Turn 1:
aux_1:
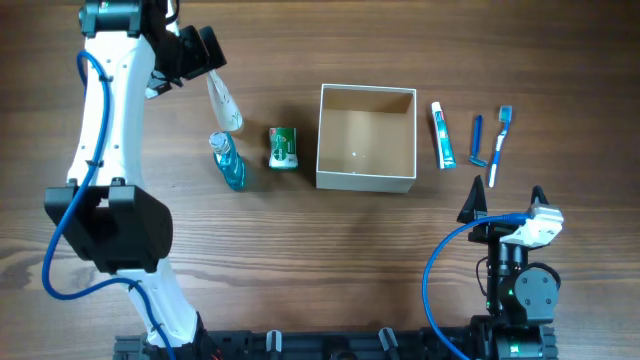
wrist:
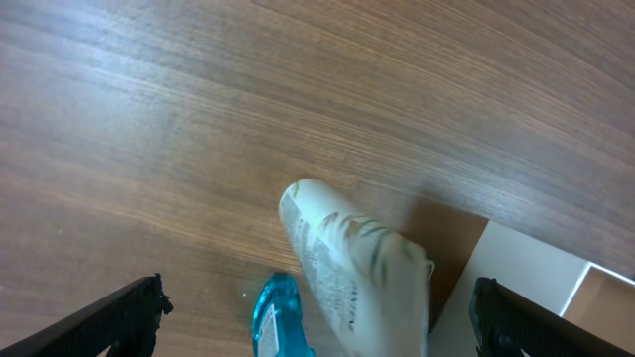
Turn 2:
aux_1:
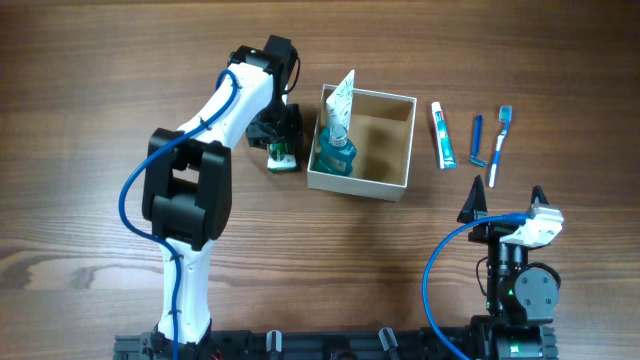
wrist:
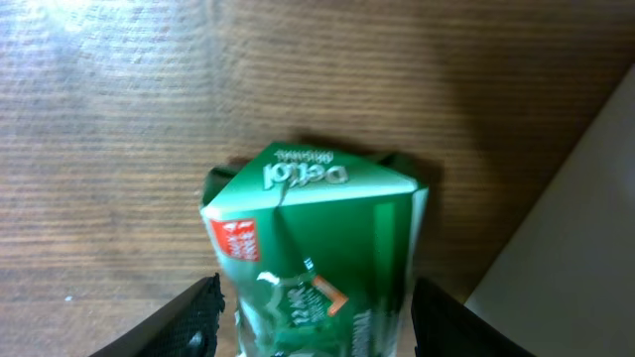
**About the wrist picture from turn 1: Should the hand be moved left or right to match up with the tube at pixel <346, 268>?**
It's right for the tube at pixel <346, 268>.

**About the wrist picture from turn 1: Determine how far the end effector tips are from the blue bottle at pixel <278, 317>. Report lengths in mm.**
It measures 165 millimeters.

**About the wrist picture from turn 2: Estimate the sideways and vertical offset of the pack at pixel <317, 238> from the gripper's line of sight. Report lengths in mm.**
Approximately 1 millimeter to the right and 24 millimeters up.

